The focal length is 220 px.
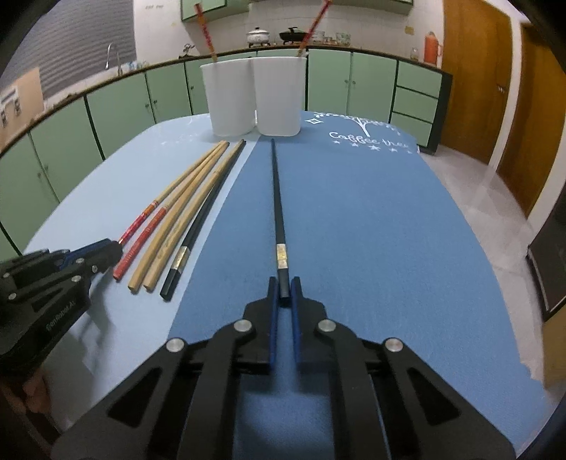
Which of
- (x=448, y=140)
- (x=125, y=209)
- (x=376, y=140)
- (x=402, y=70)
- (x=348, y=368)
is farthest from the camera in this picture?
(x=448, y=140)

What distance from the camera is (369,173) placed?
8.88 inches

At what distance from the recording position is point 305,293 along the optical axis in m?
0.125

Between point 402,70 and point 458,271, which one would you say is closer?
point 458,271

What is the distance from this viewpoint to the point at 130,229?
16.0 centimetres

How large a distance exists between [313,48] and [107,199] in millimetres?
1881

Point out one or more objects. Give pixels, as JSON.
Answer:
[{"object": "gold band", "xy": [282, 256]}]

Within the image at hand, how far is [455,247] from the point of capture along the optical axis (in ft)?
0.481

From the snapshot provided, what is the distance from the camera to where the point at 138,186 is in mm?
219

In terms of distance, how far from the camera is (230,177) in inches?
8.64

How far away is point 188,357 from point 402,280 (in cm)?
13.3

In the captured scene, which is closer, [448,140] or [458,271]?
[458,271]

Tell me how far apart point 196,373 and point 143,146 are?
40.9cm

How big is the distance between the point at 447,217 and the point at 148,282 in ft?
0.876

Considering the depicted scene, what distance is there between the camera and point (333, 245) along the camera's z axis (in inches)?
6.01

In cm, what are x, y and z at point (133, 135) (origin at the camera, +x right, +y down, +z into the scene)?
(-108.8, -69.0, 117.2)

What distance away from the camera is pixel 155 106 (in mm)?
1236

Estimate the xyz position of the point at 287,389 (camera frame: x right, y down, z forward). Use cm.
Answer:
(0.2, 7.7, 8.5)
